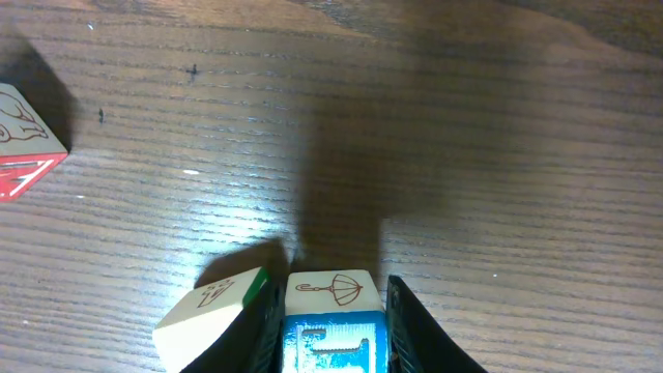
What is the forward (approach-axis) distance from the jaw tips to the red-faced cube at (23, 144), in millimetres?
~29 mm

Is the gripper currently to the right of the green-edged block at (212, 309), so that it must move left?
Yes

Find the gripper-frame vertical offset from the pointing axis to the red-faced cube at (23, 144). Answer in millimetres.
39 mm up

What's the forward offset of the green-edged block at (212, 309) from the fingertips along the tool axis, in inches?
~0.3 in

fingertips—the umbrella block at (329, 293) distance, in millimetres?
~6 mm

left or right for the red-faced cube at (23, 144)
Left

